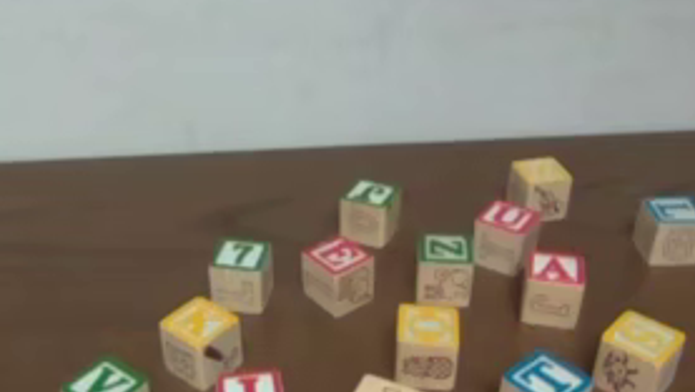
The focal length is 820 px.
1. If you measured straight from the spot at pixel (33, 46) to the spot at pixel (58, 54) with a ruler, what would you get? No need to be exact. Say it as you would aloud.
two centimetres
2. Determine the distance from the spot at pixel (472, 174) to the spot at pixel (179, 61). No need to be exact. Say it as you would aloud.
twenty-three centimetres
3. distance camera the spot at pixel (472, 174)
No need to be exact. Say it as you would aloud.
sixty centimetres
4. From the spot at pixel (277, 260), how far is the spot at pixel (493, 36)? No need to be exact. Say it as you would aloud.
twenty-four centimetres
